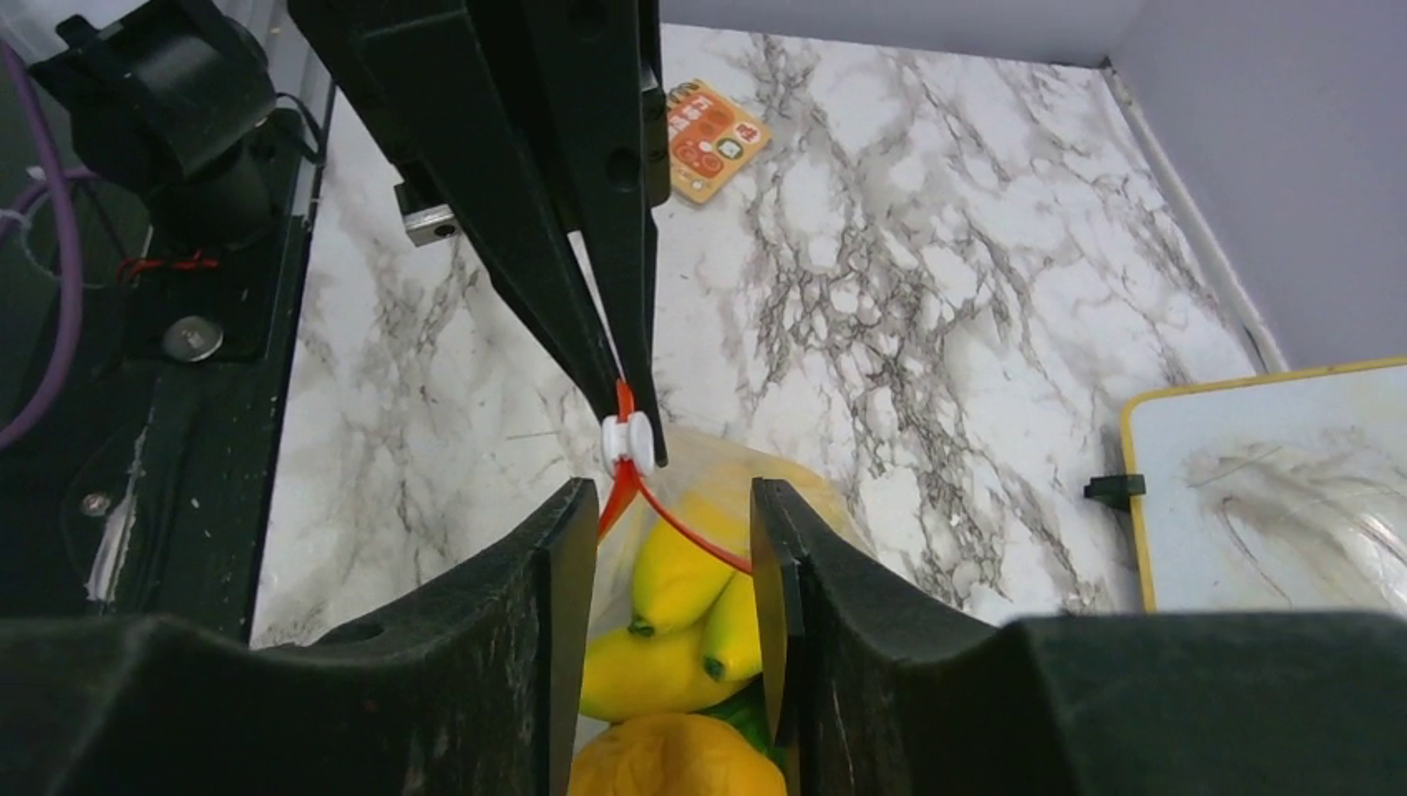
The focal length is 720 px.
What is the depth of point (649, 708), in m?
0.23
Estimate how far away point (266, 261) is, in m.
0.44
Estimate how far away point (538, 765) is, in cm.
8.8
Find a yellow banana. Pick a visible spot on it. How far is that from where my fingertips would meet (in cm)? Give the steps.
Where the fingertips would meet: at (675, 491), depth: about 14.9 cm
Yellow banana: at (730, 647), depth: about 22.4 cm
Ahead = object depth - fingertip depth = 22.4 - 14.9 = 7.5 cm
Right of the fingertips: about 1.4 cm
Down from the fingertips: about 5.8 cm
Straight-line distance = sqrt(ahead^2 + right^2 + down^2) = sqrt(7.5^2 + 1.4^2 + 5.8^2) = 9.6 cm
